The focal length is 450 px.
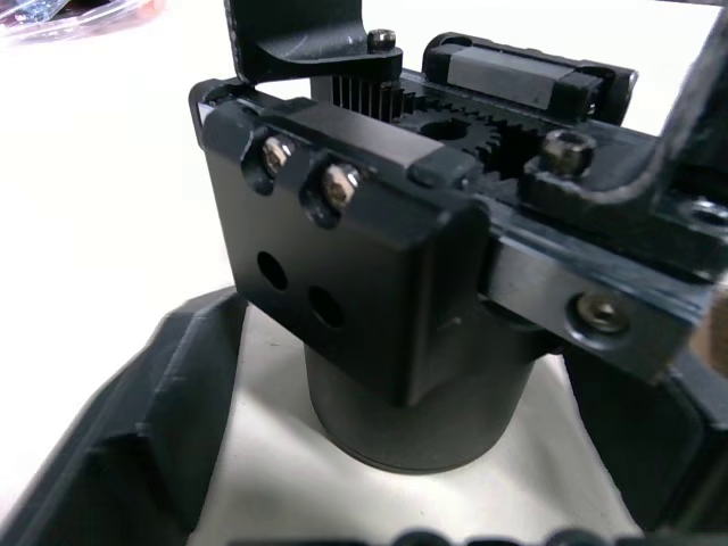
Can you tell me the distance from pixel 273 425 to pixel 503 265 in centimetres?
6.5

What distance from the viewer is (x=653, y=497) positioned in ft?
0.216

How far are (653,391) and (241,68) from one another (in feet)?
0.264

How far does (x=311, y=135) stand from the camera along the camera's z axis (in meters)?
0.060

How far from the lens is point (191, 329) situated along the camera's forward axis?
71 millimetres

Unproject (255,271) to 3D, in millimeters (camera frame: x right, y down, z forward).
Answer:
(-17, 0, 72)

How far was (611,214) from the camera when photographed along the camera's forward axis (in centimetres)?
5.6

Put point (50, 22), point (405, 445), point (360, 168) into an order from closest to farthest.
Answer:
point (360, 168), point (405, 445), point (50, 22)

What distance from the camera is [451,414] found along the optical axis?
0.079 meters

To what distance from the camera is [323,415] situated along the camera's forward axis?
9.3cm

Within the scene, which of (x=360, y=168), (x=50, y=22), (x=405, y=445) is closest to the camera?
(x=360, y=168)

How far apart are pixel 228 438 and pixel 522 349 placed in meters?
0.063

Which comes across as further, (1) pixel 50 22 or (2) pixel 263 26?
(1) pixel 50 22

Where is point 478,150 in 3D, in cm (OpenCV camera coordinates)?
(1.7, -1.8, 6.6)

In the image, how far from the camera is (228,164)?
0.065 meters

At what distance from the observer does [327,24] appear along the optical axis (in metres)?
0.076

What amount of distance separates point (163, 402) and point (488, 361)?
0.159 ft

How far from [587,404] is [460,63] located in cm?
6.5

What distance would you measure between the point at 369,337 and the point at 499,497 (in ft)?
0.175

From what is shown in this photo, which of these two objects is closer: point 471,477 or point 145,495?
point 145,495

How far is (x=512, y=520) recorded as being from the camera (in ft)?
0.283

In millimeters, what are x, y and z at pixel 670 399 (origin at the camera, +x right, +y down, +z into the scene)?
(44, 18, 63)

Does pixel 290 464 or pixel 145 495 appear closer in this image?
pixel 145 495
